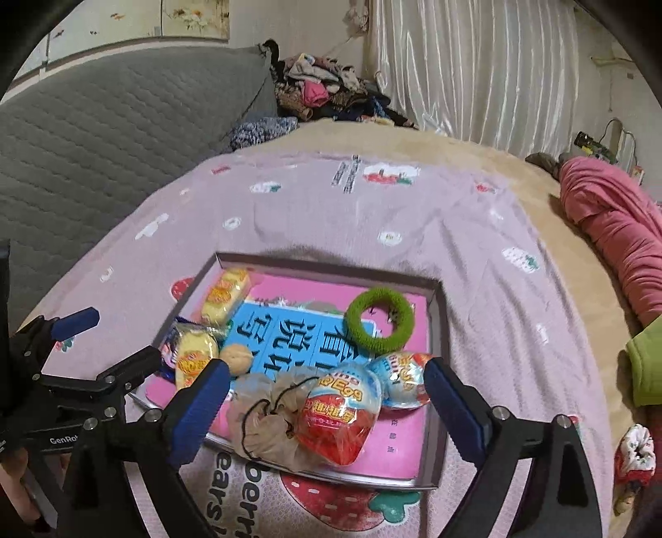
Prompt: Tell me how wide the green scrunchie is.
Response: around 7.2cm

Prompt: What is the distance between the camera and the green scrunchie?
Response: around 28.1cm

